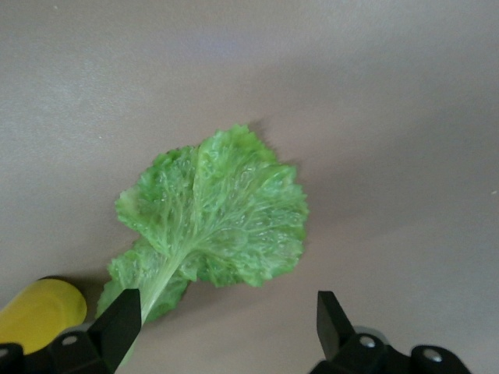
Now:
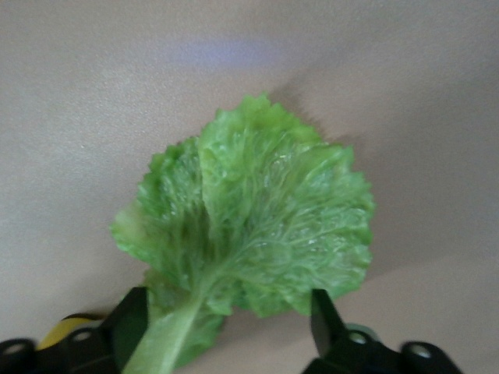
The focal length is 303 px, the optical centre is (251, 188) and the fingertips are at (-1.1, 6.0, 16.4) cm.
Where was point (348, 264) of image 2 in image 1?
[287, 253]
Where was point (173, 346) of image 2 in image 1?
[151, 299]
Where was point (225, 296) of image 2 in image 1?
[193, 266]
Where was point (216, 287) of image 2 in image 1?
[188, 259]
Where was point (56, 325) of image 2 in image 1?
[32, 284]
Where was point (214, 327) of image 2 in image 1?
[179, 292]
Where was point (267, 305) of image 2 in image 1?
[223, 277]
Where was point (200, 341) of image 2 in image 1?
[168, 301]
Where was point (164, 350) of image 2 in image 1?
[142, 301]
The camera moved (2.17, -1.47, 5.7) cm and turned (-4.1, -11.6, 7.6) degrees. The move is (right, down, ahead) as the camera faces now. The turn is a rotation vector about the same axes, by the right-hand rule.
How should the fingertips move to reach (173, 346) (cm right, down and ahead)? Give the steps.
Same point in image 1: (151, 299)
Lens distortion: small
Without the rotation = (151, 299) rotated by (4.1, 11.6, -7.6) degrees = (230, 279)
Shift in y = 279 - 346 = -67 px
Pixels from centre = 279 - 188 = 91 px
Depth = (focal length * move down - pixels from centre * move ahead) / shift = (303 * (-1.47) - 91 * 5.7) / (-67) = (-445.41 - 518.7) / (-67) = -964.11 / (-67) = 14.4 cm
Right of the camera = (x - centre x) * depth / focal length = (173 - 251) * 14.4 / 303 = -3.7 cm
Down from the camera = (y - centre y) * depth / focal length = (346 - 188) * 14.4 / 303 = 7.5 cm
From the fingertips = (right, down, depth) - fingertips = (-3.7, 7.5, 14.4) - (-1.1, 6.0, 16.4) = (-2.6, 1.5, -2.0) cm
Between the fingers? maybe
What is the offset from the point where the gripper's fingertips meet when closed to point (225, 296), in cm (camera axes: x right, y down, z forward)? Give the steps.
Same point in image 1: (193, 266)
Lens distortion: small
Without the rotation = (193, 266) rotated by (4.1, 11.6, -7.6) degrees = (264, 245)
Shift in y = 245 - 296 = -51 px
Pixels from centre = 245 - 188 = 57 px
Depth = (focal length * move down - pixels from centre * move ahead) / shift = (303 * (-1.47) - 57 * 5.7) / (-51) = (-445.41 - 324.9) / (-51) = -770.31 / (-51) = 15.1 cm
Right of the camera = (x - centre x) * depth / focal length = (225 - 251) * 15.1 / 303 = -1.3 cm
Down from the camera = (y - centre y) * depth / focal length = (296 - 188) * 15.1 / 303 = 5.4 cm
From the fingertips = (right, down, depth) - fingertips = (-1.3, 5.4, 15.1) - (-1.1, 6.0, 16.4) = (-0.2, -0.6, -1.3) cm
Between the fingers? yes
